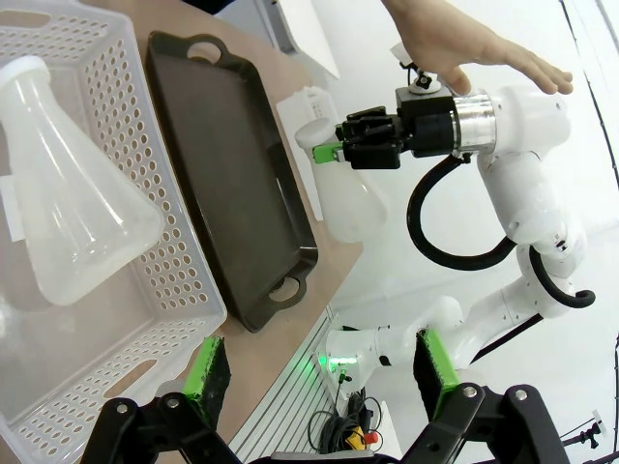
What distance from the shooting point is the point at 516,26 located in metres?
1.226

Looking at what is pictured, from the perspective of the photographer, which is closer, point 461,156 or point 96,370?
point 96,370

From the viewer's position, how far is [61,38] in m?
0.204

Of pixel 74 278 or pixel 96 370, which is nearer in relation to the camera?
pixel 74 278

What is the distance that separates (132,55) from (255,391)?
0.396 m

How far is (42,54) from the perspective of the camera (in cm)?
20.5

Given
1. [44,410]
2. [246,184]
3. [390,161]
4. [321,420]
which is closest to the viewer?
[44,410]

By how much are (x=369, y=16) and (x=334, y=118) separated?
3.172ft

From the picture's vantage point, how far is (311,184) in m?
0.751

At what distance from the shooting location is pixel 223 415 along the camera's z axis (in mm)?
344

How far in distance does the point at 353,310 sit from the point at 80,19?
196.0cm

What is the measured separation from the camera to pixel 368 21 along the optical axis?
1.429 metres

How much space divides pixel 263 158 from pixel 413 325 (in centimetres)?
66.1

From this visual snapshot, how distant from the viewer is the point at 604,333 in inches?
51.38

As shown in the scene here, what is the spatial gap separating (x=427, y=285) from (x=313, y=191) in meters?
1.363

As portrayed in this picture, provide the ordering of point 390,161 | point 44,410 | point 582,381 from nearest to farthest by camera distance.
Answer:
point 44,410
point 390,161
point 582,381

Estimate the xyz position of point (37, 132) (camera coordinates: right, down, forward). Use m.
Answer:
(-0.175, -0.067, 0.170)

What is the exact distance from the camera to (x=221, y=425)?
0.336 metres

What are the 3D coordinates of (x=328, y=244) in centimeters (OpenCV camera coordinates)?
(4.4, 1.6, 79.2)

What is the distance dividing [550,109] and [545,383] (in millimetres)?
1725

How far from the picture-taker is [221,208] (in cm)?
44.3

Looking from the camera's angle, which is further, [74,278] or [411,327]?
[411,327]

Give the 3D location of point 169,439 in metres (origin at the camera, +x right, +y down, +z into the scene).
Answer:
(-0.040, 0.058, 0.083)
